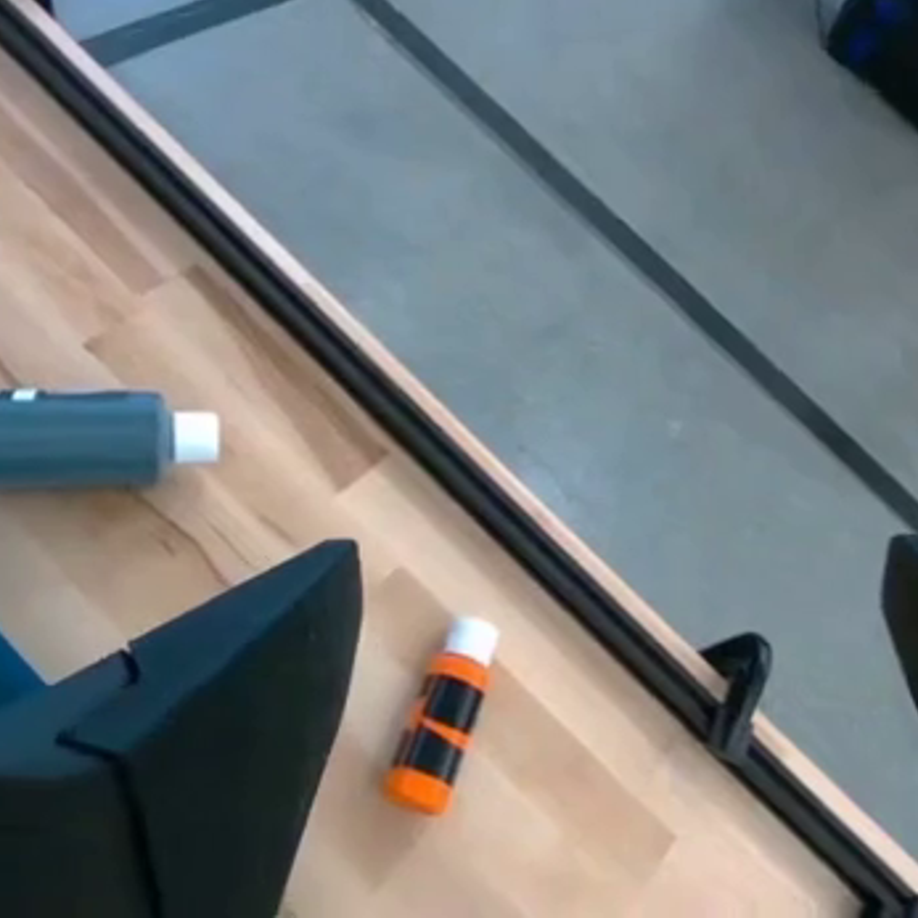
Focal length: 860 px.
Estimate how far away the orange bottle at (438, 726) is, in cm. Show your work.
True span ≈ 10.0 cm
Opposite edges: (413, 807), (473, 618)
Span in the image = √((473 - 413)² + (807 - 618)²) = 198 px
Distance from the camera = focal length · true span / span in the image = 860 · 10.0 / 198 = 43.4 cm
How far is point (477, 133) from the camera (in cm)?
192.1
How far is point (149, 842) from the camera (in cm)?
6.0
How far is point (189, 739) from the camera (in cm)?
6.4
